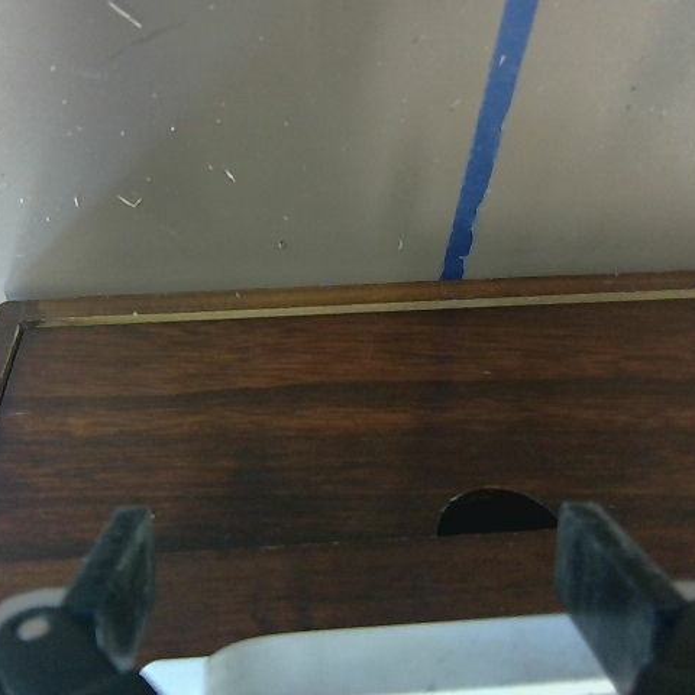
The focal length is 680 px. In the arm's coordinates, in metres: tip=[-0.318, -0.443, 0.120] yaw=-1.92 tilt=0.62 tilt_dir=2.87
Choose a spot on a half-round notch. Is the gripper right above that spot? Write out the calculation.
Half-round notch: pixel (497, 511)
Where the gripper would land: (321, 197)
Gap right in the image ≈ 0.047 m
Gap up in the image ≈ -0.044 m
Image right, in the arm's axes = (cos(yaw), sin(yaw)) = (cos(-1.92), sin(-1.92)) = (-0.342, -0.940)
Image up, in the arm's axes = (-sin(yaw), cos(yaw)) = (0.940, -0.342)
Move = gap right × image right + gap up × image up = 0.047 × (-0.342, -0.940) + (-0.044) × (0.940, -0.342) = (-0.057, -0.029) m
New position = tip + move = (-0.318, -0.443) + (-0.057, -0.029) = (-0.375, -0.472) m
Distance to move = √((-0.057)² + (-0.029)²) = 0.064 m
Lined up (within 0.02 m)? 0.064 ≥ 0.02, so no
